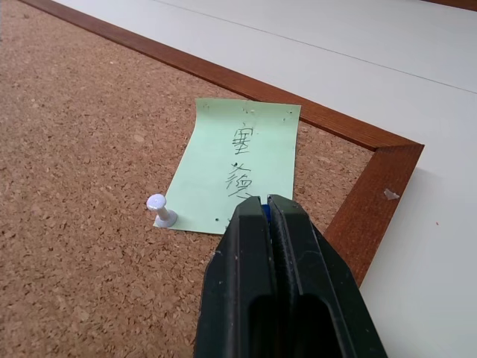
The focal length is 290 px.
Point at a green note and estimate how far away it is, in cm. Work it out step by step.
Location: (239, 154)
Opposite edges: (180, 162), (293, 172)
Apparent size = sqrt((293 - 180)**2 + (172 - 162)**2) = 113 px
True size ~ 5.1 cm
Depth = focal length * true size / apparent size = 290 * 5.1 / 113 = 13.1 cm
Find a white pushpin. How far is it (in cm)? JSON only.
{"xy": [166, 218], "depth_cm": 10.8}
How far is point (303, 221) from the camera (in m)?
0.081
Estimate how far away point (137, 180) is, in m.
0.125
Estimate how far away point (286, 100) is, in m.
0.170
